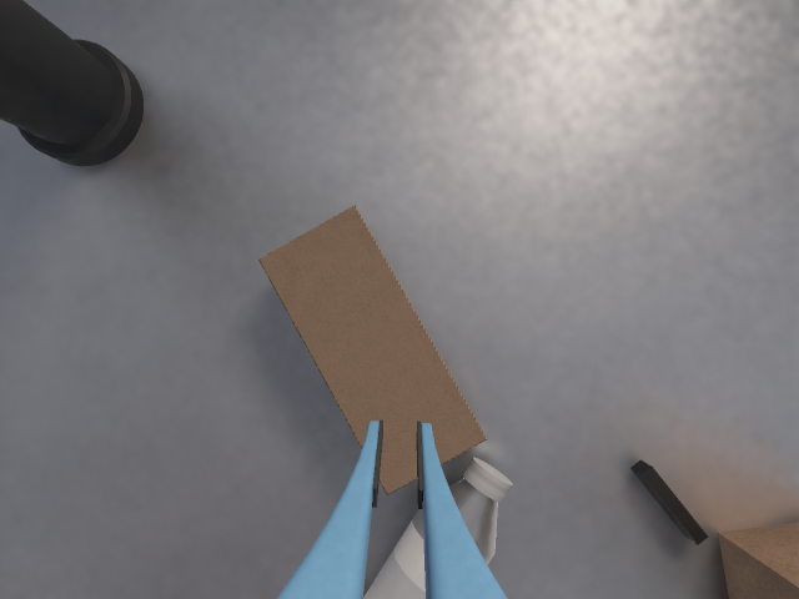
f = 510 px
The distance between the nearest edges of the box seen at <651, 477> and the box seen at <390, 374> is 112mm.
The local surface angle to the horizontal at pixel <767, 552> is 90 deg.
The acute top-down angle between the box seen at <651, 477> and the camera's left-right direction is 52 deg.
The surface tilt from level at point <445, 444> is 0 deg.
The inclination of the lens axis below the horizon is 86 deg.
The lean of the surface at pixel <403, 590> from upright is 59 deg.
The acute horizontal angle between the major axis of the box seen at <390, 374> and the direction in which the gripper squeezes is 59 deg.
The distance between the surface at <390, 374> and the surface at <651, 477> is 190mm.
